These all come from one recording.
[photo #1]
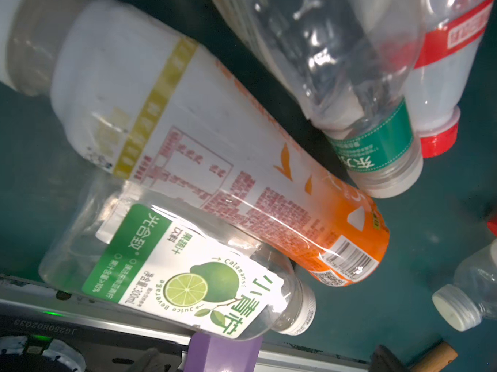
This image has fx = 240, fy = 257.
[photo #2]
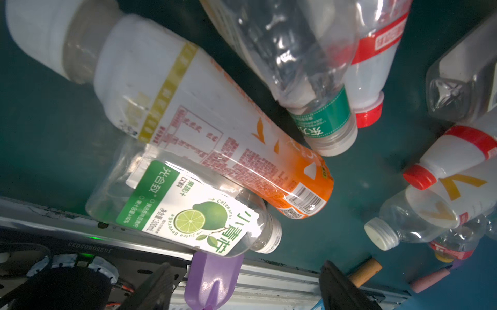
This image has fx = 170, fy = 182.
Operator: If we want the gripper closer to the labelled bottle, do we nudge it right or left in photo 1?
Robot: Left.
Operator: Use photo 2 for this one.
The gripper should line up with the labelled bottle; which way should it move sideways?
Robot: Left.
